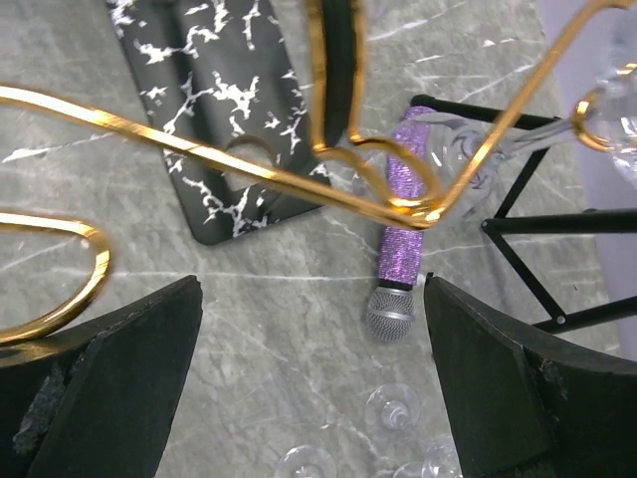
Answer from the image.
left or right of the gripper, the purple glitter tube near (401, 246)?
right
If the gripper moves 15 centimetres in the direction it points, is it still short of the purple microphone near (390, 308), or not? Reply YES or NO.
NO
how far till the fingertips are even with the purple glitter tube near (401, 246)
16.4 centimetres
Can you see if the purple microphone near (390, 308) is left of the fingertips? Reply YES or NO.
NO
